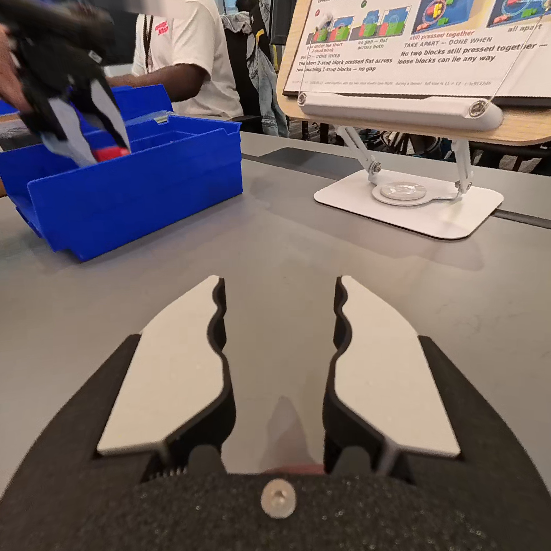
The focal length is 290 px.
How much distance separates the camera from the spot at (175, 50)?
~44.3 in
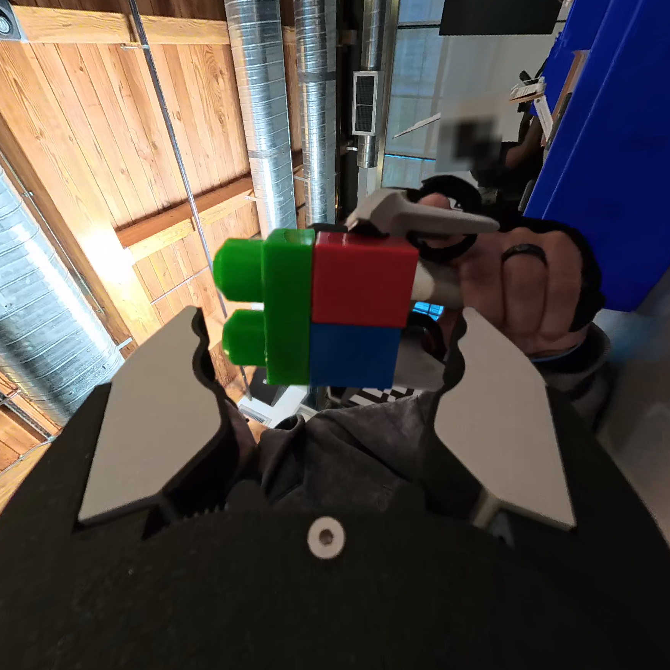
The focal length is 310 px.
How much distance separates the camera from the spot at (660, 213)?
~9.4 in
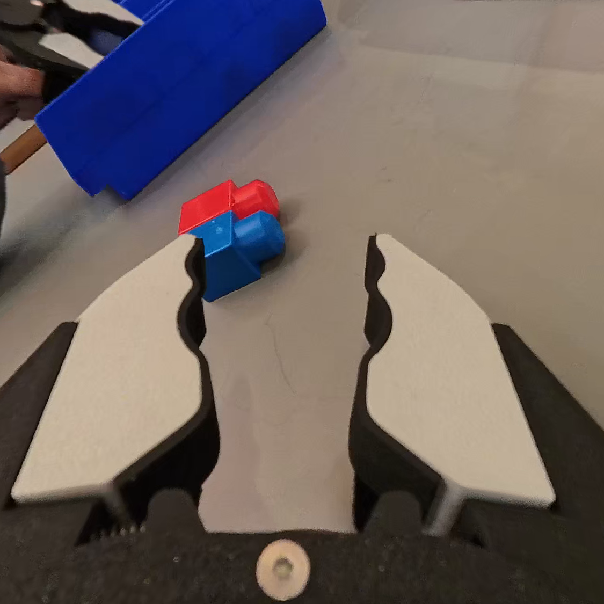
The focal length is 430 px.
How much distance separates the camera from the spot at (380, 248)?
~4.6 in
